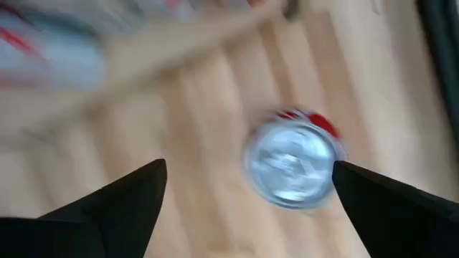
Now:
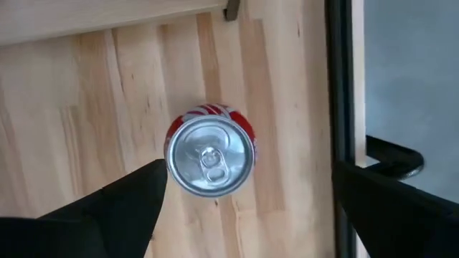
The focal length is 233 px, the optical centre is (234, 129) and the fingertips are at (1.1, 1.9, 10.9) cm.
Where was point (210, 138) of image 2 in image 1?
[290, 146]
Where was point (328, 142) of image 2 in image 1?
[440, 133]
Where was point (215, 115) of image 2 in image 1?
[292, 121]
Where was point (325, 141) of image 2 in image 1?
[434, 135]
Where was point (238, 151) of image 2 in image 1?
[321, 156]
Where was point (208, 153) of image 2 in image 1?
[290, 162]
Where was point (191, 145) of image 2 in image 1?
[272, 155]
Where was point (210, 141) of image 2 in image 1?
[291, 149]
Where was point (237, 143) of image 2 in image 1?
[319, 148]
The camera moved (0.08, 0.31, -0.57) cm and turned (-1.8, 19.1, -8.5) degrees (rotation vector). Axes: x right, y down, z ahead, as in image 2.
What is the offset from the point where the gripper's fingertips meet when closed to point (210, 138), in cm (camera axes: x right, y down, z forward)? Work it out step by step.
Same point in image 1: (290, 146)
Lens distortion: small
Corrected for the turn = (290, 146) rotated by (1.8, -19.1, 8.5) degrees = (209, 141)
Parallax in y = 141 − 138 = 3 px, too small to triangulate
Estimated depth ≈ 14.2 cm
Right of the camera = (x − centre x) × depth ÷ focal length = (210 − 234) × 14.2 ÷ 233 = -1.5 cm
Down from the camera = (y − centre y) × depth ÷ focal length = (138 − 129) × 14.2 ÷ 233 = 0.5 cm
Offset = (right, down, depth) − fingertips = (-1.5, 0.5, 14.2) − (1.1, 1.9, 10.9) = (-2.6, -1.4, 3.3) cm
Would the fingertips close on that exact spot? no
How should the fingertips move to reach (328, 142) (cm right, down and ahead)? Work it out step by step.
Same point in image 1: (440, 133)
Lens distortion: small
Corrected for the turn = (440, 133) rotated by (1.8, -19.1, 8.5) degrees = (328, 145)
Parallax in y = 145 − 142 = 3 px, too small to triangulate
Estimated depth ≈ 27.7 cm
Right of the camera = (x − centre x) × depth ÷ focal length = (328 − 234) × 27.7 ÷ 233 = 11.2 cm
Down from the camera = (y − centre y) × depth ÷ focal length = (142 − 129) × 27.7 ÷ 233 = 1.5 cm
Offset = (right, down, depth) − fingertips = (11.2, 1.5, 27.7) − (1.1, 1.9, 10.9) = (10.1, -0.4, 16.8) cm
Would the fingertips close on that exact spot? no
